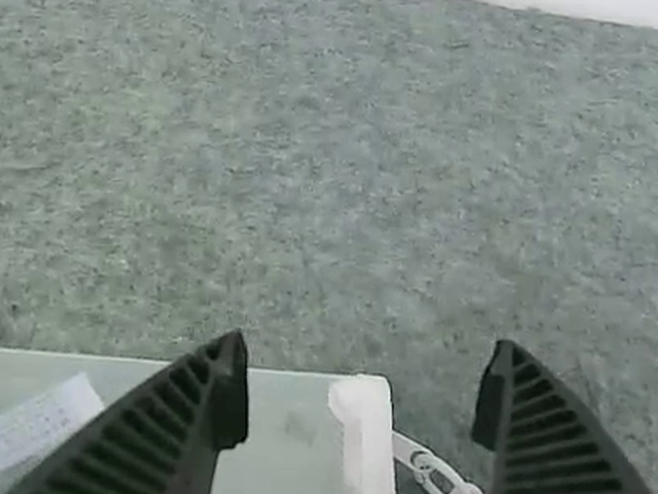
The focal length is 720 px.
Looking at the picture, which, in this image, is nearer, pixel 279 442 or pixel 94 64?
pixel 279 442

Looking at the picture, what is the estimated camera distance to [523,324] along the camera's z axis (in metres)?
0.288

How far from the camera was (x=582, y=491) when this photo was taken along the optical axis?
9.2 cm

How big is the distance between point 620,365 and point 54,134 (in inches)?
9.99

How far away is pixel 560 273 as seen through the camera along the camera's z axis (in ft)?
0.994

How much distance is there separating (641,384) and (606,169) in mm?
106

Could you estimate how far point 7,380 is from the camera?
0.244m

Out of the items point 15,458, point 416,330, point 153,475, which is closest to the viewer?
point 153,475

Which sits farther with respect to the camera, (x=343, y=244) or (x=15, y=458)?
(x=343, y=244)

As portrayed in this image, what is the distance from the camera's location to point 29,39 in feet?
1.129

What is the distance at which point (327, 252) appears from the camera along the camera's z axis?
0.960ft

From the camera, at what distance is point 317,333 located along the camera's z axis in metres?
0.270

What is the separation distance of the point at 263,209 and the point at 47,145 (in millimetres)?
99

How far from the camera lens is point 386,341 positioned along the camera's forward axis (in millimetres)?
274

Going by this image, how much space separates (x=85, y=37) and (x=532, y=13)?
24.0cm

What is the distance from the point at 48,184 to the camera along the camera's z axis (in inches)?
11.41

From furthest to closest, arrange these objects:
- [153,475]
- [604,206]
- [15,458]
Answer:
[604,206] → [15,458] → [153,475]

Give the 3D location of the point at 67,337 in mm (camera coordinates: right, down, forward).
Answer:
(-93, 32, 256)

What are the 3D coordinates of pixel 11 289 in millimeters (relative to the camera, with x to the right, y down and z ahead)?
(-116, 15, 262)

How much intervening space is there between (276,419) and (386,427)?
0.124ft

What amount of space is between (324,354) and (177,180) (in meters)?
0.099

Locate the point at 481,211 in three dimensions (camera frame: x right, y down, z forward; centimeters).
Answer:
(6.7, -1.6, 31.5)

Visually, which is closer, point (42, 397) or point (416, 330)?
point (42, 397)
